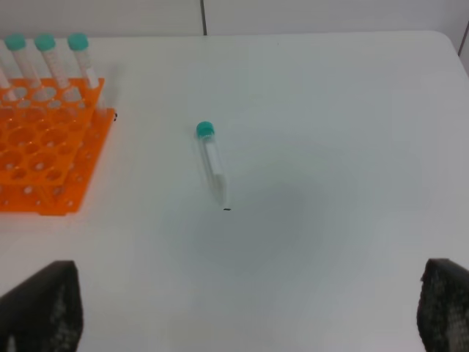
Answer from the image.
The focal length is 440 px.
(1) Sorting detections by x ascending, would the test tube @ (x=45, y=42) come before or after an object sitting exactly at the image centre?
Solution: before
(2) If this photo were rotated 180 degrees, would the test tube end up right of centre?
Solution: yes
